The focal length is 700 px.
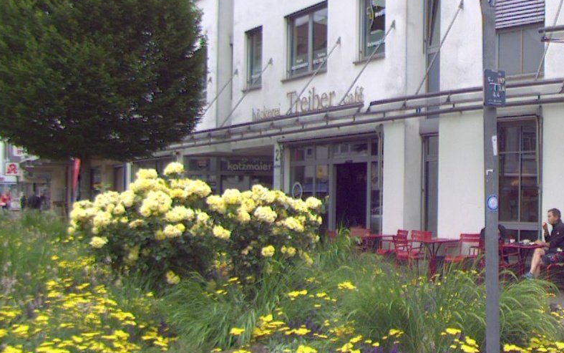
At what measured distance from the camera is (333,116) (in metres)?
16.4

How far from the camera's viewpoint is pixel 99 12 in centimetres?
1463

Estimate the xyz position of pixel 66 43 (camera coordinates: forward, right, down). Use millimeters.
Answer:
(14253, -3892, -2363)

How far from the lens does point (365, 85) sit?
15.4 m

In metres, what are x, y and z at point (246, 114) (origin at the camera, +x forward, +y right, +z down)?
(20.09, -0.89, -1.65)

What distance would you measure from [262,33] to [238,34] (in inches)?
57.4

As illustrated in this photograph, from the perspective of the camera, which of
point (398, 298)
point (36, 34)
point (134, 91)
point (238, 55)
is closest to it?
point (398, 298)

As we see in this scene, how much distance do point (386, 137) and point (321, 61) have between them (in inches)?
122

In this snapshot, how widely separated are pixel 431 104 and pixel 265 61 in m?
6.95

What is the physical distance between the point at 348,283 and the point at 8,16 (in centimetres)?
1129

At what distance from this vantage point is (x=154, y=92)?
1567 cm

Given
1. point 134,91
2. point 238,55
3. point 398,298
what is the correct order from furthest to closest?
point 238,55 → point 134,91 → point 398,298

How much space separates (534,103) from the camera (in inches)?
452

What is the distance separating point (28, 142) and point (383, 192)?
7284 mm

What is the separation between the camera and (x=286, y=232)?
750 cm

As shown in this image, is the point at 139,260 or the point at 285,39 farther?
the point at 285,39

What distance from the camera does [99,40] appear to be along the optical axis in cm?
1472

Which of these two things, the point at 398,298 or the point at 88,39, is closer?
the point at 398,298

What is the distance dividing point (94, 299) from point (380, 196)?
34.3 ft

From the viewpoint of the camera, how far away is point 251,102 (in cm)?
2000

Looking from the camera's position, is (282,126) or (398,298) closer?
(398,298)

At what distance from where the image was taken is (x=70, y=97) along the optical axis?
14.8 meters

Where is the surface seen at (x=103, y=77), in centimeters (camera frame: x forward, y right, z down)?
(1474, -336, -183)
